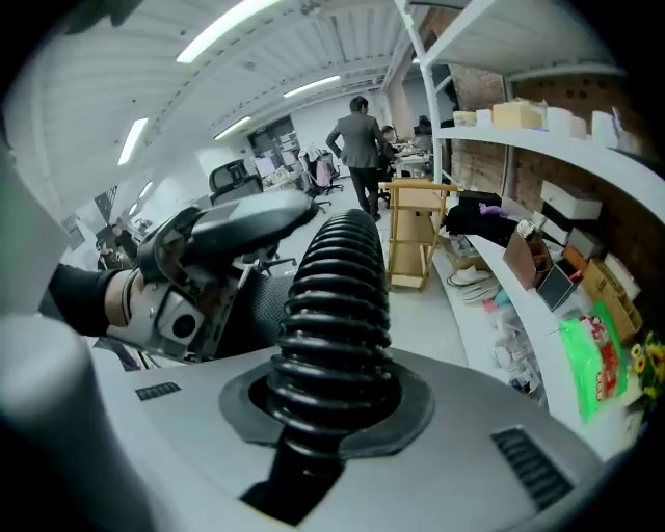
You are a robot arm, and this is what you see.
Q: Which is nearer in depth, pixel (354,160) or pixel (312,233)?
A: pixel (354,160)
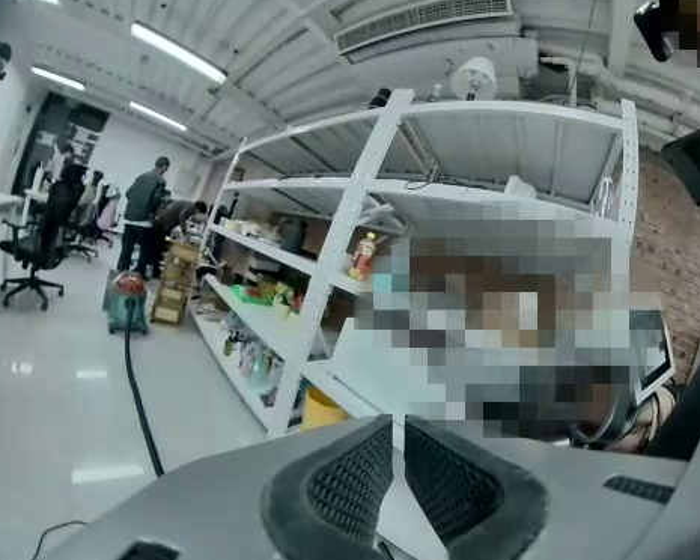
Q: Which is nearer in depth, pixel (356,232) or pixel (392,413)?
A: pixel (392,413)
